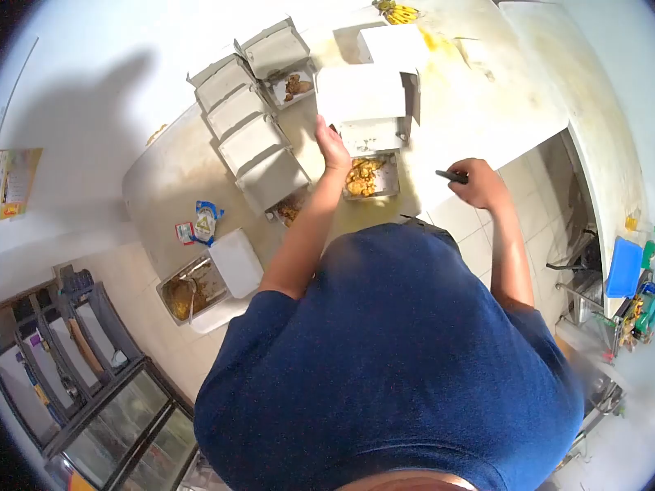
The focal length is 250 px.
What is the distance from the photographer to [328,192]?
0.447m

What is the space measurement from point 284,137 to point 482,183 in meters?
0.537

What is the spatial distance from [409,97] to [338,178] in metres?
0.208

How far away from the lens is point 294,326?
0.313m

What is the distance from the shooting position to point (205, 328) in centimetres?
81.7

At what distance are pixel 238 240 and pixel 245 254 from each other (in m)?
0.048

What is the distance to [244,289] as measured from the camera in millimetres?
696

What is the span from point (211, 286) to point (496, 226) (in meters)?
0.840

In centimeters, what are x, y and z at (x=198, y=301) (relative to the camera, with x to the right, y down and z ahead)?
(-47.1, 20.3, 81.4)

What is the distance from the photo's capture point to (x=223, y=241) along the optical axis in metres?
0.681

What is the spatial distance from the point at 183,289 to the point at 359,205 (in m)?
0.685

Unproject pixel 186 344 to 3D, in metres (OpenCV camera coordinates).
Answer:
(-1.125, 0.769, 1.647)

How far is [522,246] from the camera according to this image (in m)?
0.338

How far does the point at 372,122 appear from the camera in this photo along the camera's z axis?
541 mm

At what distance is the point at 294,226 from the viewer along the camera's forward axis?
447mm

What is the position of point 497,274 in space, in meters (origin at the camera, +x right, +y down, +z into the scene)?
(0.292, 0.051, 0.361)

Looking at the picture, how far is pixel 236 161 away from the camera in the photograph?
69.0 cm

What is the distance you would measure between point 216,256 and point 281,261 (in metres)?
0.355
